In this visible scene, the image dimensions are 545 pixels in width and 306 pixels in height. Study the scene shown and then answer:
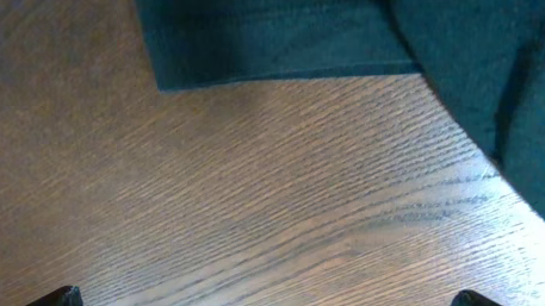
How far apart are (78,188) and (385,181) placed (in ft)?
0.500

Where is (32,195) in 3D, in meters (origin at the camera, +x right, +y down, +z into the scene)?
(-0.128, 0.023, 0.202)

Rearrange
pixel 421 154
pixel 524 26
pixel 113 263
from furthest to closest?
pixel 113 263, pixel 421 154, pixel 524 26

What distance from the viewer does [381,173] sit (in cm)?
17.1

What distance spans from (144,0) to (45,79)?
64mm

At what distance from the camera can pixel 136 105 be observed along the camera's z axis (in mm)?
177

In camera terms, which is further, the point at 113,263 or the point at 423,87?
the point at 113,263

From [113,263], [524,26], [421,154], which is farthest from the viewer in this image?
[113,263]

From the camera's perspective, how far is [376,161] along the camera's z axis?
6.67 inches

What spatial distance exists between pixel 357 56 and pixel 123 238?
0.148 metres

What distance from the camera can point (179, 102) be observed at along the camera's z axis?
0.174 meters

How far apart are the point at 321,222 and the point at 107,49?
124 millimetres

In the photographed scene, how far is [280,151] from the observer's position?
17.4 cm

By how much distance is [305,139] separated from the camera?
6.72 inches

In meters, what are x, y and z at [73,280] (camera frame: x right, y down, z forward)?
(-0.115, 0.074, 0.218)

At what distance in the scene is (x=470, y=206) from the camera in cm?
17.0

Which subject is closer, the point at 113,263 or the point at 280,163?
the point at 280,163

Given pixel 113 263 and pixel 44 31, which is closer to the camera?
pixel 44 31

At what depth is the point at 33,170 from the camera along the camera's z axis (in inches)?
7.75

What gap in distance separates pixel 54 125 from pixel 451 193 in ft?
0.616

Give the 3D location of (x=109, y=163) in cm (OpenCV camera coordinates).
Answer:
(-8.1, 0.5, 18.9)

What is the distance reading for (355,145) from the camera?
0.553 ft

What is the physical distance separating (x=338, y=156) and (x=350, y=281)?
6.7 centimetres
